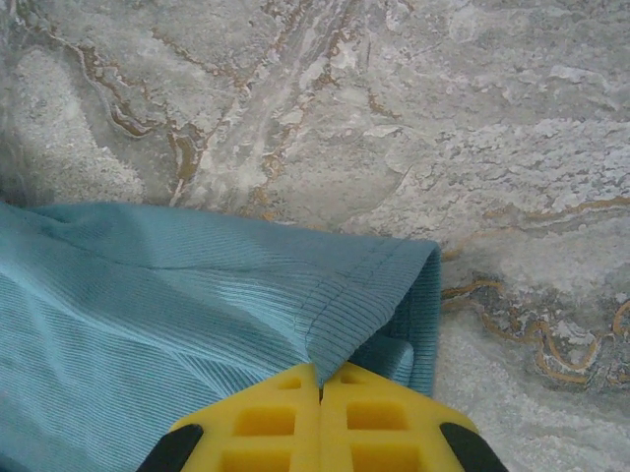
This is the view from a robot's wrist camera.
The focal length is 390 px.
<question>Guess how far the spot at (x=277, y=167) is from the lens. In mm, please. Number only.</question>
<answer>179</answer>
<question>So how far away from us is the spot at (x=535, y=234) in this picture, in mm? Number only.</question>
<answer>141</answer>
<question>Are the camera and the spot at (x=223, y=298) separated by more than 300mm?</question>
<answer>no</answer>
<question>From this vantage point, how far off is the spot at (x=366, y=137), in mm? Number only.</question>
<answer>166</answer>
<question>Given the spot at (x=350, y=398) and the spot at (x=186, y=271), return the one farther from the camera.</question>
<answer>spot at (x=186, y=271)</answer>
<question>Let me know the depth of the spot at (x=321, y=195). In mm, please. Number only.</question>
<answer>170</answer>
